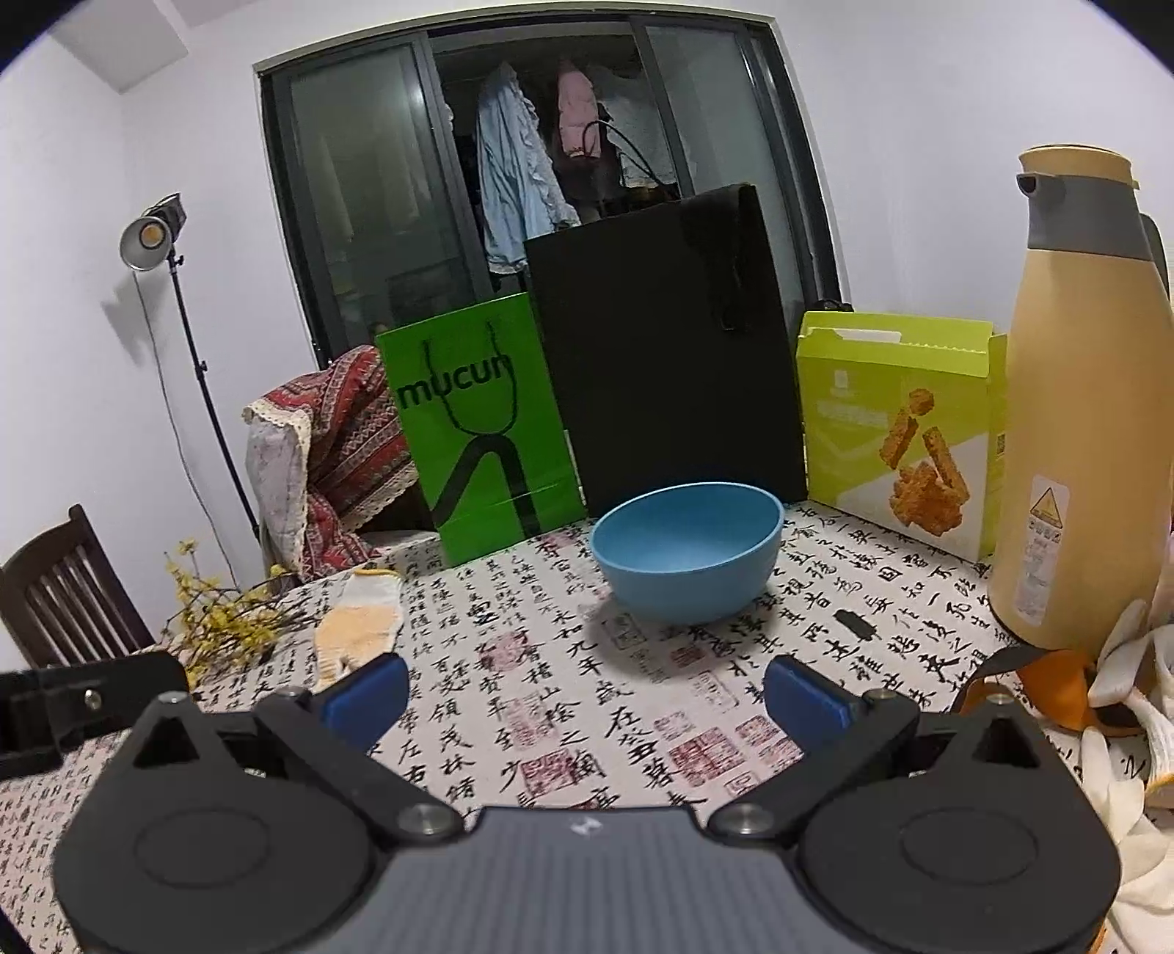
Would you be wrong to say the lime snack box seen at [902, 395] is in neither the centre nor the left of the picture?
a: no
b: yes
a

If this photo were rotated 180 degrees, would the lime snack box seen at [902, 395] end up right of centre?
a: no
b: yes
a

